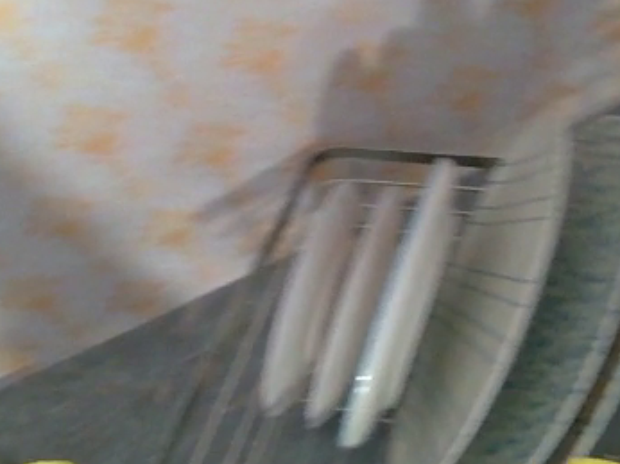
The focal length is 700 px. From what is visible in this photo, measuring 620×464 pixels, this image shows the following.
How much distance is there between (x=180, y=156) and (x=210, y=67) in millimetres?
86

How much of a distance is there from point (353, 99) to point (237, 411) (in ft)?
0.93

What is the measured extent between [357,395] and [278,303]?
0.27m

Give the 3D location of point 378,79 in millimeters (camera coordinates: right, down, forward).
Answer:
(56, -124, 569)

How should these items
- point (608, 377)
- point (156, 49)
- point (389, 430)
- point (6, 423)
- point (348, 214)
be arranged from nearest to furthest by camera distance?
point (608, 377)
point (348, 214)
point (156, 49)
point (389, 430)
point (6, 423)

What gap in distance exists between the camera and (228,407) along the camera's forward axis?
0.61 metres

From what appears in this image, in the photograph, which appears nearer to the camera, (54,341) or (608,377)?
(608,377)

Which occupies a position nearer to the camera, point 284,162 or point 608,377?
point 608,377

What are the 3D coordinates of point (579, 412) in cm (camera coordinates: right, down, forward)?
(11.8, 7.9, 30.5)

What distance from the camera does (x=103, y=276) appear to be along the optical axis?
2.119ft

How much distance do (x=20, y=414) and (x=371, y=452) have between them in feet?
1.19

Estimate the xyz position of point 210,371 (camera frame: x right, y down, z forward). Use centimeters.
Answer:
(-9.0, 12.7, 63.6)

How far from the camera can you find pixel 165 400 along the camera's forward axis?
25.00 inches

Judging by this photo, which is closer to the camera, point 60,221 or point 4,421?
point 60,221

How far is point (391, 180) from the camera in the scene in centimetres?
60.4

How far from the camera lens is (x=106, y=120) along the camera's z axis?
1.746 feet

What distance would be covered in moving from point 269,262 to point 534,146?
1.076 feet

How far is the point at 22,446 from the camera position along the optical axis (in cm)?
66.0

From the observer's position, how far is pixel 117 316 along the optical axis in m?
0.69

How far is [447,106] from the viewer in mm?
608

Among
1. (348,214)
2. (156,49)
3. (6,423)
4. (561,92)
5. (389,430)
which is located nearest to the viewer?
(348,214)

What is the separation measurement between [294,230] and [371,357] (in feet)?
0.97

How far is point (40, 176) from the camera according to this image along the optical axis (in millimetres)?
553
